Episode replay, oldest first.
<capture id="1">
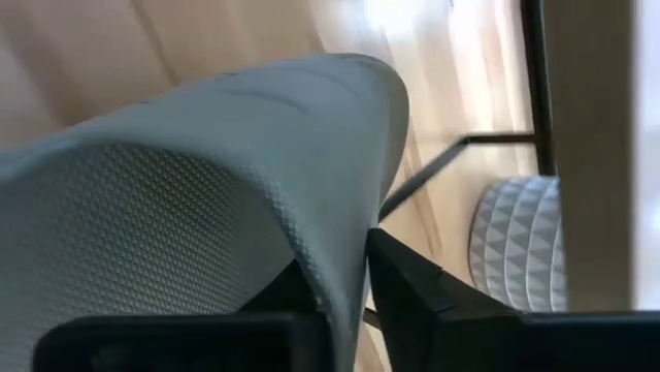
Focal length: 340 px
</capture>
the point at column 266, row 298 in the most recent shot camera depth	6.3 cm.
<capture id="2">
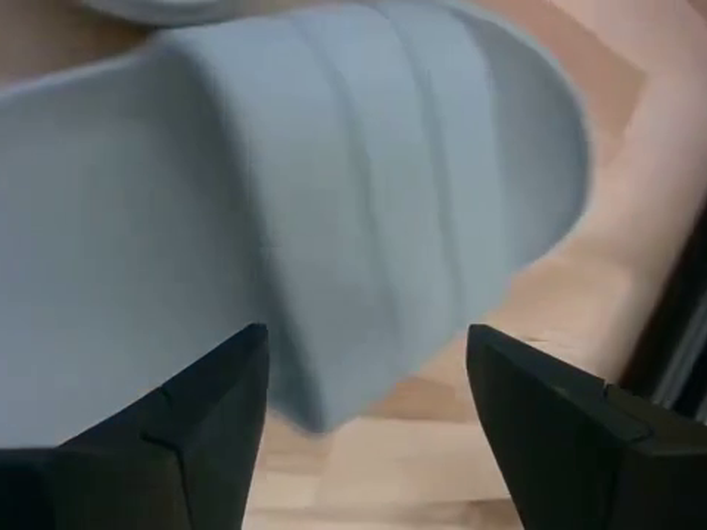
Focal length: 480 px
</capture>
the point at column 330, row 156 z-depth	13.2 cm.
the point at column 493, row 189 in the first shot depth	32.2 cm.
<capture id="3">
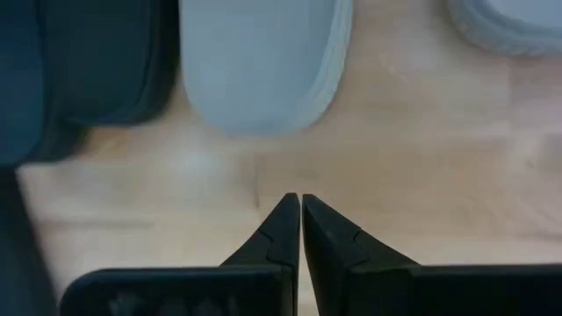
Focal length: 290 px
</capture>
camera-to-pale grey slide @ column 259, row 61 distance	13.2 cm.
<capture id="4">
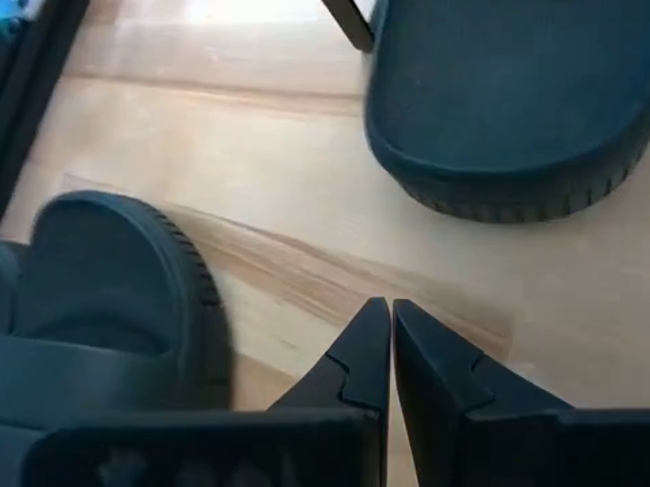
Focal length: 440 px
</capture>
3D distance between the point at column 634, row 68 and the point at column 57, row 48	31.6 cm.
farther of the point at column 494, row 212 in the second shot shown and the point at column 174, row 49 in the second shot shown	The point at column 494, row 212 in the second shot shown.
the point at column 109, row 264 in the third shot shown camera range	22.4 cm.
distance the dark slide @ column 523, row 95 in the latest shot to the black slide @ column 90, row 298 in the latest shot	16.1 cm.
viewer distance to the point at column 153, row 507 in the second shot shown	5.0 cm.
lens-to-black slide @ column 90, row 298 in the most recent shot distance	16.9 cm.
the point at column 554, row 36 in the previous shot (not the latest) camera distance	9.8 cm.
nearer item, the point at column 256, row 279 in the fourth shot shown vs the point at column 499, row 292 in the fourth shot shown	The point at column 499, row 292 in the fourth shot shown.
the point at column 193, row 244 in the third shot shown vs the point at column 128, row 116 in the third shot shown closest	The point at column 128, row 116 in the third shot shown.
